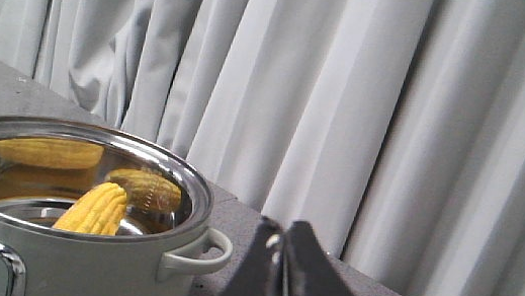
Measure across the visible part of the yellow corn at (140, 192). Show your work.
Actual size ~ 4.1 cm
Edge pixels: (134, 206), (151, 172)
Size in the image = sqrt((151 - 134)**2 + (206 - 172)**2) = 38 px
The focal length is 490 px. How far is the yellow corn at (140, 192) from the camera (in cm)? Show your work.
Distance = focal length * actual size / size in the image = 490 * 4.1 / 38 = 52.9 cm
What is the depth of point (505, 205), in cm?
66.8
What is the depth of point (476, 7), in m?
0.65
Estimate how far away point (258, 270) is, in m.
0.09
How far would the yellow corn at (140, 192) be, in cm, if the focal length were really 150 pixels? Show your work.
Distance = focal length * actual size / size in the image = 150 * 4.1 / 38 = 16.2 cm
